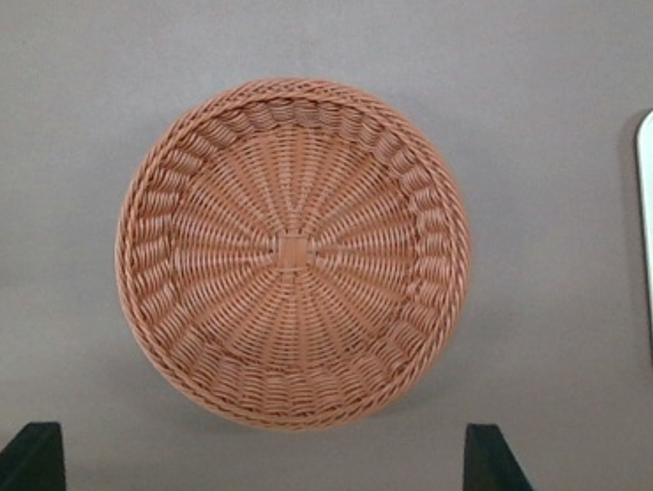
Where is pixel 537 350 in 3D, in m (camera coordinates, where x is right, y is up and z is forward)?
(0.195, -0.097, 0.640)

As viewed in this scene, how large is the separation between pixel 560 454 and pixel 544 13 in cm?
40.8

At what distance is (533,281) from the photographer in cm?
63.4

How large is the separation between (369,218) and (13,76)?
1.118 feet

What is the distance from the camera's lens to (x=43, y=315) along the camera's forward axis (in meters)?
0.619

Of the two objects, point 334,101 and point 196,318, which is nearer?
point 334,101

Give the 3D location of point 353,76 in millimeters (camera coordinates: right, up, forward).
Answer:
(25, 152, 610)

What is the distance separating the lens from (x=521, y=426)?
646 mm

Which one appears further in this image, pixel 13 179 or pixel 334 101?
pixel 13 179

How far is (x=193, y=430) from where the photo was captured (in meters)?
0.634

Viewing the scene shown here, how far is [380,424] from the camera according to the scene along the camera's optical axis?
0.641 meters

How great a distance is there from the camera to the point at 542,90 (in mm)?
618

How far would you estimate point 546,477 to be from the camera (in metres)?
0.652

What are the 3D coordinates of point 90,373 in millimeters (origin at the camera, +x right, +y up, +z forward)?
(-215, -116, 626)

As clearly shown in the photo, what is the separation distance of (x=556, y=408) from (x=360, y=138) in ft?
1.022

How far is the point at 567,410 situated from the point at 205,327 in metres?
0.344

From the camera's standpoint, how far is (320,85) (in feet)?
1.814

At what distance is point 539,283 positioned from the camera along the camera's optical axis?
2.081ft

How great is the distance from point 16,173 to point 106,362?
0.188 meters

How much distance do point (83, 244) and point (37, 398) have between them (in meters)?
0.147
